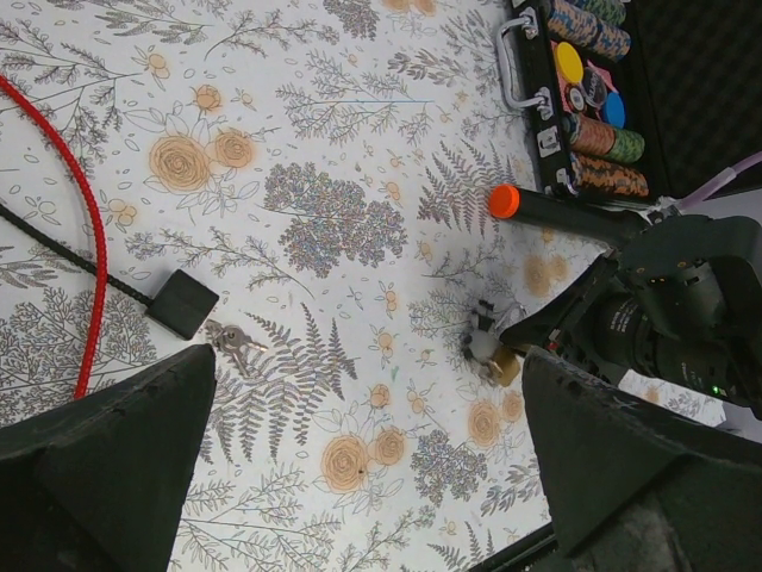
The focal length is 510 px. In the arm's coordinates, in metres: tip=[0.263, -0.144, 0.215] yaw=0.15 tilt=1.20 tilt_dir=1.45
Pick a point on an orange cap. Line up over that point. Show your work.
Orange cap: pixel (504, 201)
Where the gripper would land: (176, 388)
Gap right in the picture ~ 0.284 m
Gap up in the picture ~ 0.184 m
Picture right, in the arm's axes = (cos(yaw), sin(yaw)) = (cos(0.15), sin(0.15)) = (0.989, 0.149)
Picture up, in the arm's axes = (-sin(yaw), cos(yaw)) = (-0.149, 0.989)
Move = gap right * picture right + gap up * picture up = 0.284 * (0.989, 0.149) + 0.184 * (-0.149, 0.989) = (0.253, 0.224) m
New position = tip + move = (0.263, -0.144) + (0.253, 0.224) = (0.516, 0.080) m
Length of the move = sqrt(0.253**2 + 0.224**2) = 0.338 m
Lined up to begin with (within 0.02 m)? 0.338 >= 0.02, so no
